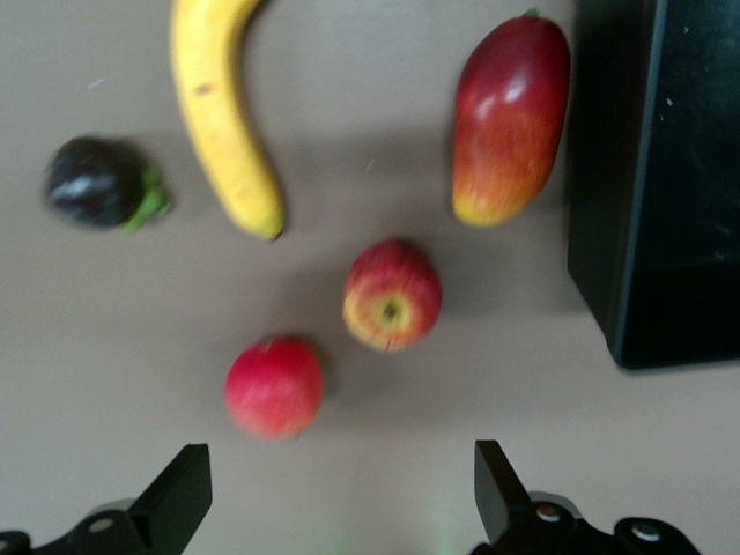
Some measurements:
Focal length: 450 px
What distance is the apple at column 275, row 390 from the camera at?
337 millimeters
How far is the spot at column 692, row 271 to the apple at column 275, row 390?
323 millimeters
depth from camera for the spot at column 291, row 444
450 millimeters
